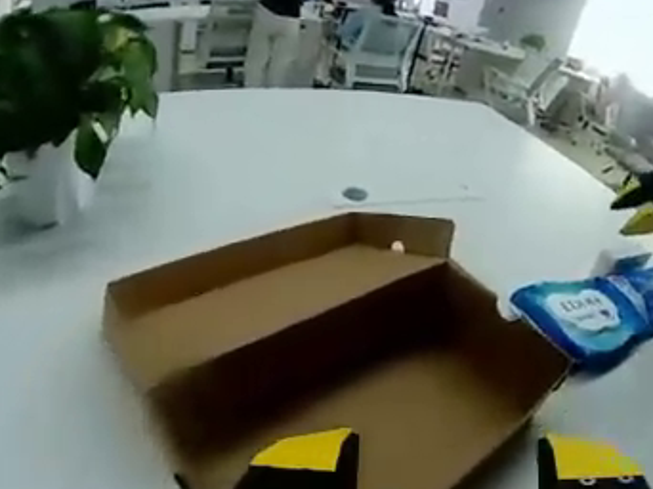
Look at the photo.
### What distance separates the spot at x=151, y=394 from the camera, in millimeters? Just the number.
232

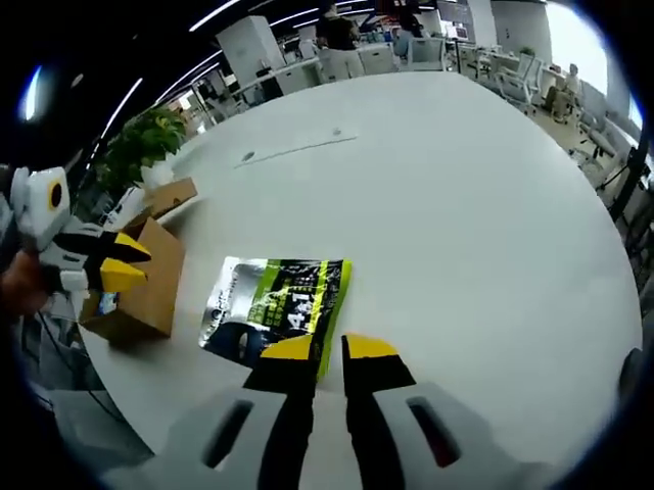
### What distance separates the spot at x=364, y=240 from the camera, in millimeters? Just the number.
217

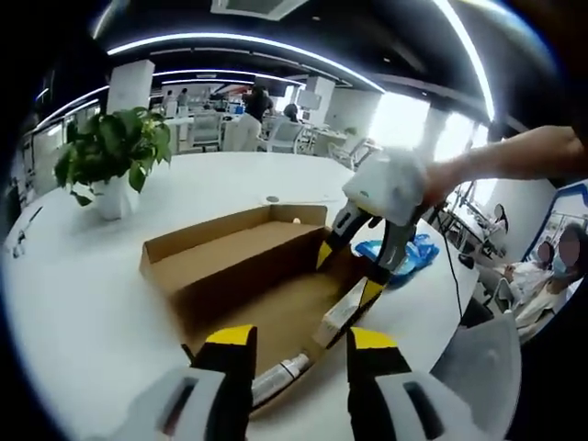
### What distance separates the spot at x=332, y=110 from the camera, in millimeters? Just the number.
4800

